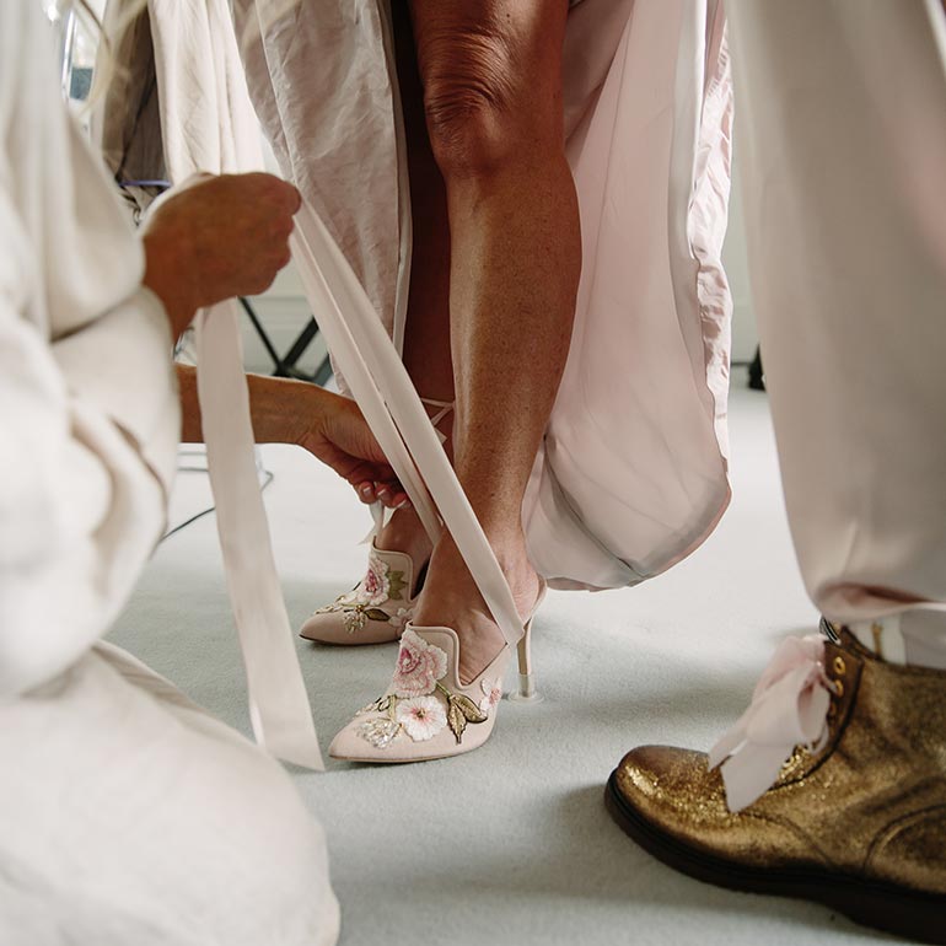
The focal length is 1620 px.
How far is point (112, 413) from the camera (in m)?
0.903
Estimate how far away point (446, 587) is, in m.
1.315
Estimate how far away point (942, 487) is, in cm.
103.4
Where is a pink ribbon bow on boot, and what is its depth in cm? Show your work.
Pixel: (775, 721)
Opposite edges: (729, 806), (823, 640)
Span in pixels = sqrt((823 - 729)^2 + (806 - 640)^2) = 191 px
True span: about 12.6 cm
Depth = focal length * true span / span in pixels = 1620 * 12.6 / 191 = 106.9 cm
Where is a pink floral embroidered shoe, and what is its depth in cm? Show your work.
Pixel: (377, 587)
Opposite edges: (350, 641), (451, 403)
Span in pixels = sqrt((451 - 350)^2 + (641 - 403)^2) = 259 px
True span: about 24.7 cm
Depth = focal length * true span / span in pixels = 1620 * 24.7 / 259 = 154.5 cm
